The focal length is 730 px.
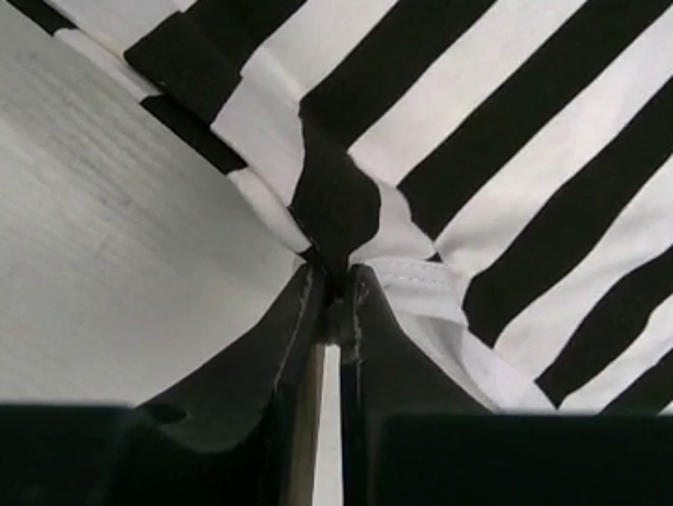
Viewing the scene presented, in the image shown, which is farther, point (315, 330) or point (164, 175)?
point (164, 175)

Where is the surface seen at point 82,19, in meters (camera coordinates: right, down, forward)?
(-0.062, -0.057, 0.177)

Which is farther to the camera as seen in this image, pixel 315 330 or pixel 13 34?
pixel 13 34

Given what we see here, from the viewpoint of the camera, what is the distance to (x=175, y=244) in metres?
0.214

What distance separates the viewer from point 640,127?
0.219m

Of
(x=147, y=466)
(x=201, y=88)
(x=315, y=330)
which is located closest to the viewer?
(x=147, y=466)

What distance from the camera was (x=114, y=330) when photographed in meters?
0.220

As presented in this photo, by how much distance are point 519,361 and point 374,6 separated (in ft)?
0.400

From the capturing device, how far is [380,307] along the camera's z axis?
0.389 feet

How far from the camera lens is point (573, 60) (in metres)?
0.209

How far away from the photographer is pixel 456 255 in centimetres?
22.3

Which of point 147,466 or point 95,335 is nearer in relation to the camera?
point 147,466

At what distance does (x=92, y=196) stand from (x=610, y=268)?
0.161 m

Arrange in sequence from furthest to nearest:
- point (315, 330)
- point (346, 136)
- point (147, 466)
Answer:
point (346, 136) > point (315, 330) > point (147, 466)

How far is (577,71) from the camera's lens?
8.29 inches

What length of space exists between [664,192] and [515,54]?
6.8 cm

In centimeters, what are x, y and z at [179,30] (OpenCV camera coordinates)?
(-4.1, -5.8, 18.8)

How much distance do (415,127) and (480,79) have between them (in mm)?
23

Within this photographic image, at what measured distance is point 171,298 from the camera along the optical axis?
21.9 cm

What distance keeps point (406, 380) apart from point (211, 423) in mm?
25

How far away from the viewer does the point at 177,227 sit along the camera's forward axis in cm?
21.2

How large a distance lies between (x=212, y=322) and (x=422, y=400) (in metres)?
0.150

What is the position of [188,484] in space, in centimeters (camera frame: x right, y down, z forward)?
(-0.9, 1.4, 4.5)
